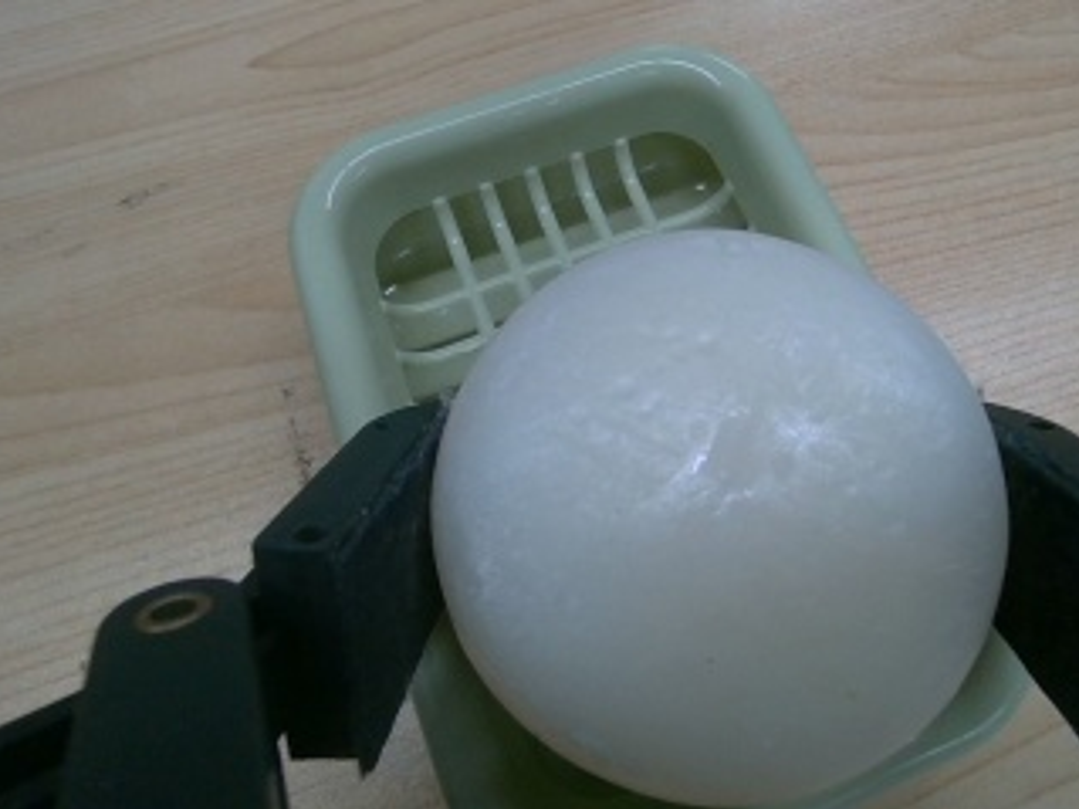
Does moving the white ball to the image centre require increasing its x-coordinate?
No
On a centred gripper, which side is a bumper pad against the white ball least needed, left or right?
Left
